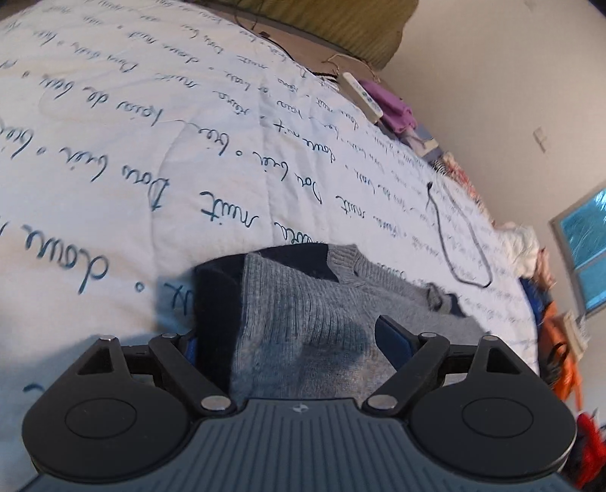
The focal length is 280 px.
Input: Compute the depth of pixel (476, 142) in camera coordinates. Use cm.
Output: Around 161.0cm
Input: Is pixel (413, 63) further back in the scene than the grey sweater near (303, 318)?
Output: Yes
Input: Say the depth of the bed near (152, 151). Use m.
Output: Around 0.160m
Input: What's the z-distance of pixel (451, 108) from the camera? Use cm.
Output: Around 159.6cm
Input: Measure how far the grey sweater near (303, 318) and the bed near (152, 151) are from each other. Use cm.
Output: Around 14.1cm
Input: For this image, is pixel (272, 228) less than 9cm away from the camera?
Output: No
